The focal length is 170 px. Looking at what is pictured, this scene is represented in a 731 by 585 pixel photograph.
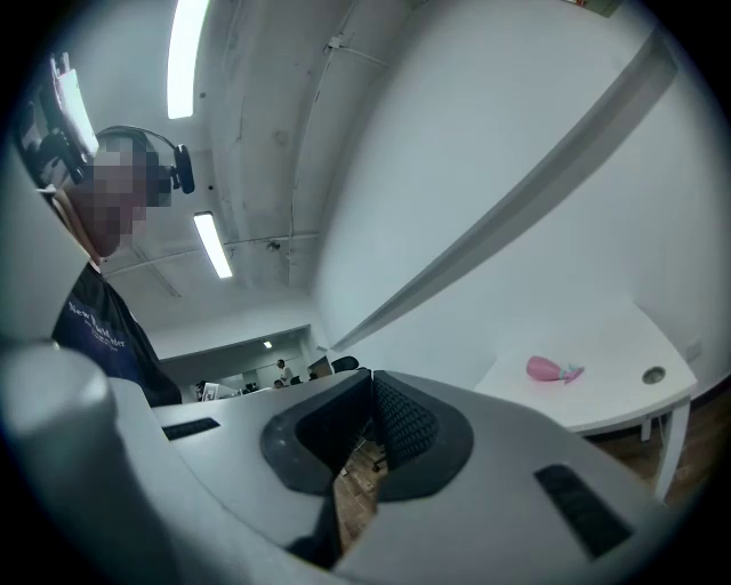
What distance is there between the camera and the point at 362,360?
2.462m

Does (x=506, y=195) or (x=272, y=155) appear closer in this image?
(x=506, y=195)

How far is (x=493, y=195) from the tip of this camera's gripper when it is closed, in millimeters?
902

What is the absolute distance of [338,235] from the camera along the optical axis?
200.8 cm

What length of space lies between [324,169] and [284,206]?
84.2cm

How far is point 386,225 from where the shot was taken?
1275 millimetres

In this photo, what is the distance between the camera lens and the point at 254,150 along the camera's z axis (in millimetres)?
1354

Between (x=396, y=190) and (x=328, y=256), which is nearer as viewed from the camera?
(x=396, y=190)

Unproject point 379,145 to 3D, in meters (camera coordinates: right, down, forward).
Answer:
(0.081, -1.138, 1.145)

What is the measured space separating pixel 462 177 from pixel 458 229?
0.270 metres

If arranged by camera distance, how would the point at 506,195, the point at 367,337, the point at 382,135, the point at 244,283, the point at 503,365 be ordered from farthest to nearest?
the point at 244,283, the point at 367,337, the point at 382,135, the point at 503,365, the point at 506,195

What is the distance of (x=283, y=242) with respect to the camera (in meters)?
2.576

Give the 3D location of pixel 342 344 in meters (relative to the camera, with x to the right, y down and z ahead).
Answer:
(-0.492, 1.010, 2.973)

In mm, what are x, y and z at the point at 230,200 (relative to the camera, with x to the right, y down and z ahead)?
(-1646, -1034, 1575)

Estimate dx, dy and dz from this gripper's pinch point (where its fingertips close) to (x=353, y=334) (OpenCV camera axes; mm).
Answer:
(-237, 646, 2440)

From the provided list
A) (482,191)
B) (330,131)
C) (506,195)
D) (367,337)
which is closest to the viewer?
(506,195)

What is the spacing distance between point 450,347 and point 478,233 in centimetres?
81.2

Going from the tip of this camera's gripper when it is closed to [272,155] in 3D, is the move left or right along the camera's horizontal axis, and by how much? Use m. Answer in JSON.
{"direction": "left", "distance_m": 1.090}

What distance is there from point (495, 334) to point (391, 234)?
97.0 cm

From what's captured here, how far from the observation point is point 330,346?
3.215 metres

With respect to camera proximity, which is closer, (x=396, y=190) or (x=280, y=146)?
(x=396, y=190)

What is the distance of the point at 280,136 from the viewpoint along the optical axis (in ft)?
4.449

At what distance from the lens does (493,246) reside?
814 mm

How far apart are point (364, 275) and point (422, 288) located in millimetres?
591

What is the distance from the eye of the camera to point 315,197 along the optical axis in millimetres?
2058

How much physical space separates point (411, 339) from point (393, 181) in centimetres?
132.4

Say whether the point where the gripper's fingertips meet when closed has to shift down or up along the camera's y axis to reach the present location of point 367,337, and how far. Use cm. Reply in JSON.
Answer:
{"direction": "down", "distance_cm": 60.2}
